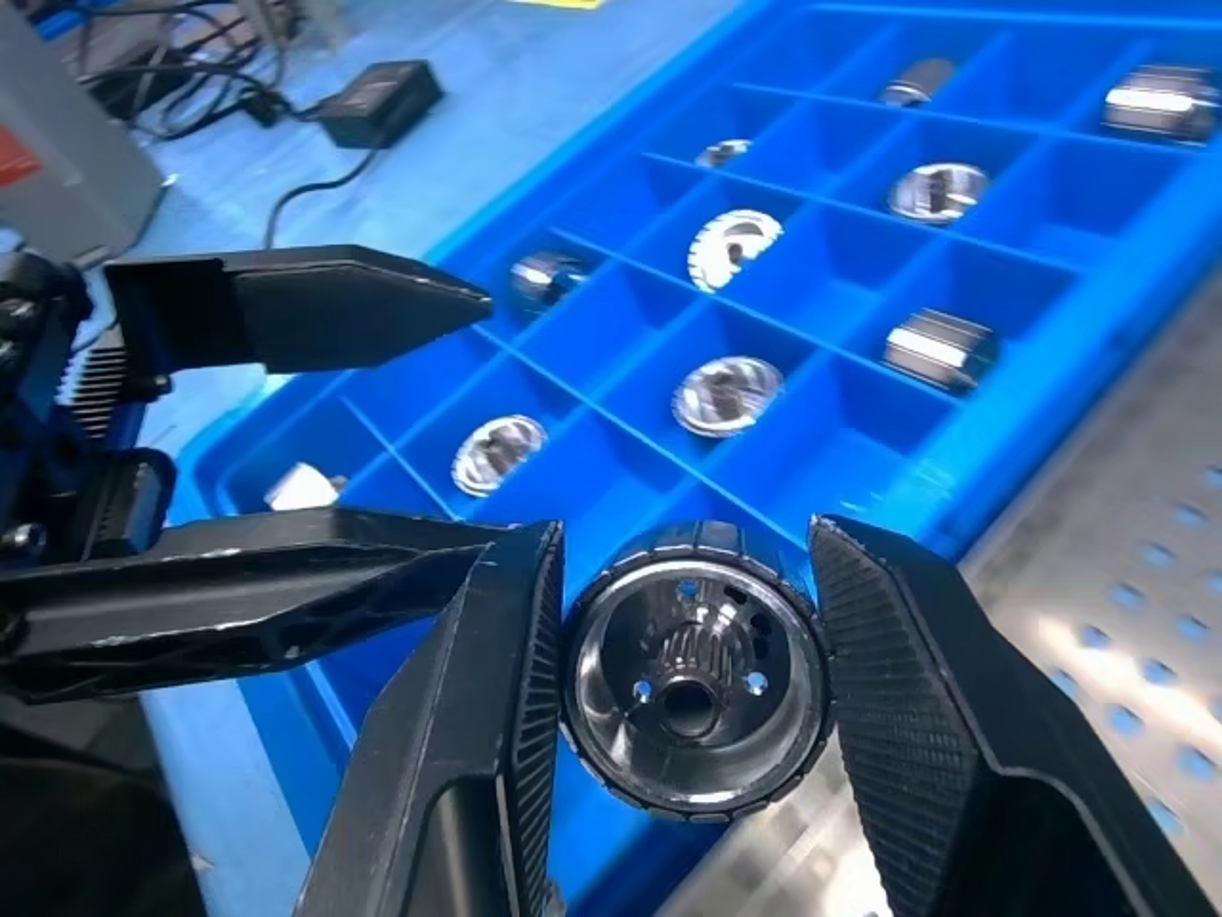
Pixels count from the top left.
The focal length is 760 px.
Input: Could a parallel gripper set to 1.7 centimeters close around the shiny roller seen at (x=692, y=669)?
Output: No
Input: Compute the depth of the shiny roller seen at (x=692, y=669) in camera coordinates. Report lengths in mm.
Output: 92 millimeters
